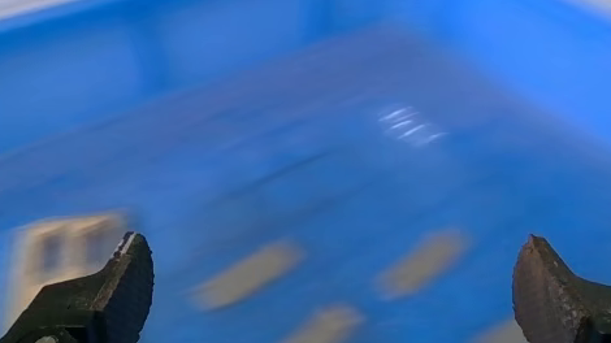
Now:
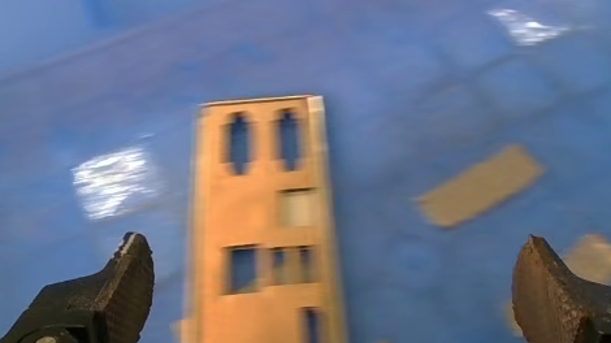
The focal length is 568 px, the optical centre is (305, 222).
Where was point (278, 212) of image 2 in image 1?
hidden
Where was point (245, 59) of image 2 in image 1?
[65, 186]
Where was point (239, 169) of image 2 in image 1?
[54, 276]
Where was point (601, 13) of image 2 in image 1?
[348, 139]
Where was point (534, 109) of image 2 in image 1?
[295, 213]
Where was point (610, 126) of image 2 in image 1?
[349, 222]
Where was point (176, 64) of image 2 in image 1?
[4, 193]
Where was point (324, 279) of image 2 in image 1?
out of view
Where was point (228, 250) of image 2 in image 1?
hidden
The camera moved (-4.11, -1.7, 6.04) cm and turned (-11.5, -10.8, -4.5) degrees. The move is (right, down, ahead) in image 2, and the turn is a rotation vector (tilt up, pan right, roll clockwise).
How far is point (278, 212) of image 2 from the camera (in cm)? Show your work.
Same point in image 1: hidden, so can't triangulate
Estimated depth ≈ 21.8 cm
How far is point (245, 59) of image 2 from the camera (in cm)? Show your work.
Same point in image 1: (65, 186)
Lens distortion: small
Without the rotation = (65, 186) rotated by (11.5, 10.8, 4.5) degrees = (185, 59)
Disparity in x = 185 − 245 = -60 px
Pixels from centre = 185 − 305 = -120 px
Depth = (focal length × move right − pixels from centre × move ahead) / disparity = (568 × (-4.11) − (-120) × 6.04) / (-60) = (-2334.48 − (-724.8)) / (-60) = -1609.68 / (-60) = 26.8 cm
